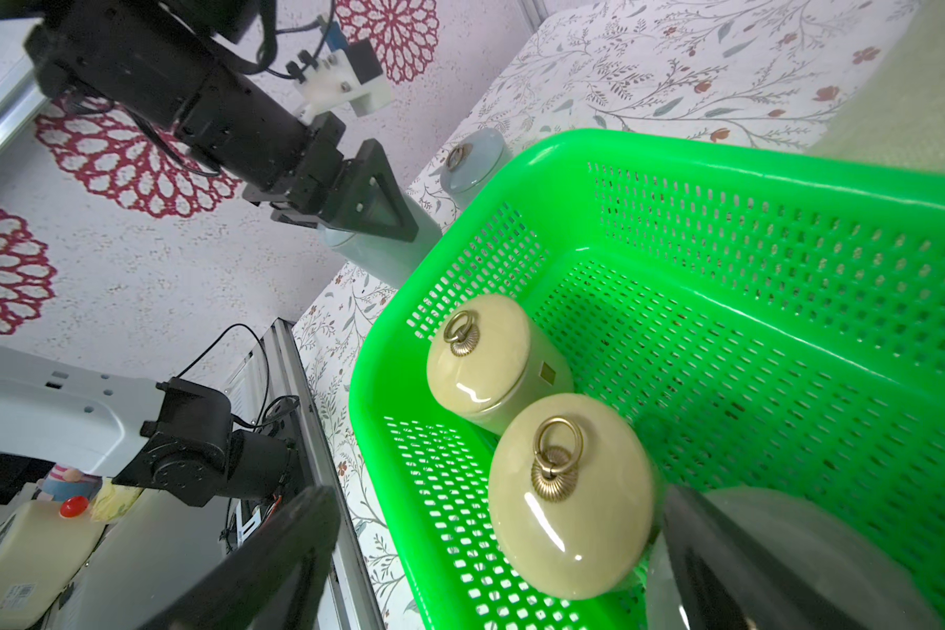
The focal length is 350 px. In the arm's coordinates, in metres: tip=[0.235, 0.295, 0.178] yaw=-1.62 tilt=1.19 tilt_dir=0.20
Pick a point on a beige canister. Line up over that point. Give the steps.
Beige canister: pixel (567, 507)
Going straight down, the gripper lands at: (593, 540)
Gap right in the picture ≈ -0.009 m
Gap up in the picture ≈ 0.012 m
Picture right, in the arm's axes = (cos(yaw), sin(yaw)) = (cos(-1.62), sin(-1.62)) = (-0.049, -0.999)
Picture up, in the arm's axes = (-sin(yaw), cos(yaw)) = (0.999, -0.049)
Move = gap right × picture right + gap up × picture up = -0.009 × (-0.049, -0.999) + 0.012 × (0.999, -0.049) = (0.012, 0.008) m
Goal = tip + move = (0.235, 0.295) + (0.012, 0.008) = (0.247, 0.303) m
Distance to move = √(0.012² + 0.008²) = 0.014 m
Lined up already (within 0.02 m)? 0.014 < 0.02, so yes
